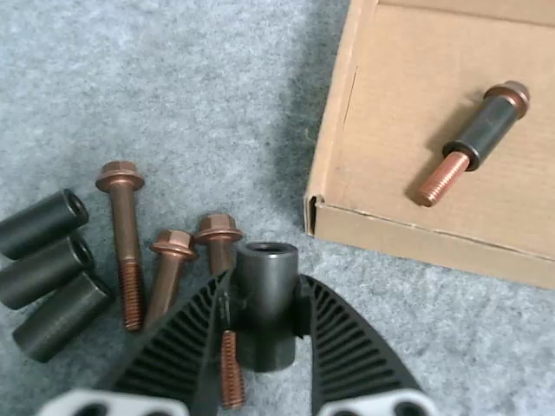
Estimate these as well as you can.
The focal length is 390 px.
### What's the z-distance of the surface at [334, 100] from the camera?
I'd say 0.149 m.

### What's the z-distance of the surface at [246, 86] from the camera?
I'd say 0.205 m.

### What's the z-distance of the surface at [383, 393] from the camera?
I'd say 0.078 m.

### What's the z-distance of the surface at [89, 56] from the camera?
I'd say 0.217 m.

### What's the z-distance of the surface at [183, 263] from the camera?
I'd say 0.160 m.

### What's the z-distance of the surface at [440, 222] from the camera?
I'd say 0.169 m.

